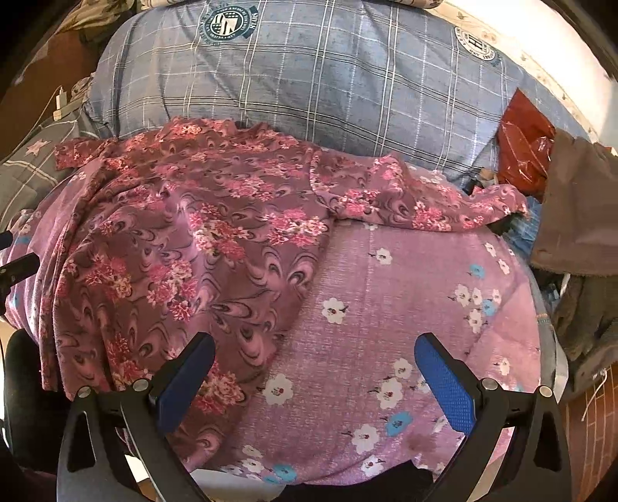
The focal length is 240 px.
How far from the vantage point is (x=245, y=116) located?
42.4 centimetres

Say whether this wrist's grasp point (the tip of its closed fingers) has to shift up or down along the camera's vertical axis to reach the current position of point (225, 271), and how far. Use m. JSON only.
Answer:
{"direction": "up", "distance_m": 0.030}

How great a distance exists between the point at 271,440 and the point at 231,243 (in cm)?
17.6

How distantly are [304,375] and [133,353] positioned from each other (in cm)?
15.1

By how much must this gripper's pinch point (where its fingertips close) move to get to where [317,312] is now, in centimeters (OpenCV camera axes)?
(0.3, 0.6, 7.3)

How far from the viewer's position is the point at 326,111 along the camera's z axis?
415mm

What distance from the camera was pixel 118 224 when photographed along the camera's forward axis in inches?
7.80

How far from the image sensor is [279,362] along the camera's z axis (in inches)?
6.93

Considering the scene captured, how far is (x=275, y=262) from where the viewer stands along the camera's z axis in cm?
21.4

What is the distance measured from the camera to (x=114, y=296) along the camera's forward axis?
169 millimetres

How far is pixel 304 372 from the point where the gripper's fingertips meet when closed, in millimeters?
67

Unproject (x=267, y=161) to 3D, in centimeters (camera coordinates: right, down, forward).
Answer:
(-6.8, -15.3, 32.9)

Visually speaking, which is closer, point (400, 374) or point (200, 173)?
point (400, 374)

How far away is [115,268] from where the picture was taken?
181 mm

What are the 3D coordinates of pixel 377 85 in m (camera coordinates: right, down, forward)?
(0.132, -0.367, 0.374)

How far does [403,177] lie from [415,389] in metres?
0.277

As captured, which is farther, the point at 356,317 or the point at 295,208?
the point at 295,208

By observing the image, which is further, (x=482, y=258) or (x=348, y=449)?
(x=482, y=258)

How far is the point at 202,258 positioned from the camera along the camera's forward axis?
192 millimetres

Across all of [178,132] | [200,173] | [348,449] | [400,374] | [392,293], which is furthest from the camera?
[178,132]

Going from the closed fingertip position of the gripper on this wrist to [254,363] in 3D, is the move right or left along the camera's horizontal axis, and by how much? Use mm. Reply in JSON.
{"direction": "left", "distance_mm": 46}

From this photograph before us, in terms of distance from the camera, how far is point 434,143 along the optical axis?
0.425 metres

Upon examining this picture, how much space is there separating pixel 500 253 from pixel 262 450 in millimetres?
387

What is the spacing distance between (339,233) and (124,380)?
25.9 cm

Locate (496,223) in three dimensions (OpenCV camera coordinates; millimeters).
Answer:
(329, -72, 329)

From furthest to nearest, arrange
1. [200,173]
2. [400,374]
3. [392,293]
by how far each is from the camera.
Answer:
[200,173]
[392,293]
[400,374]

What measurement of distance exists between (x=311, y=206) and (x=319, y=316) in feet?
0.421
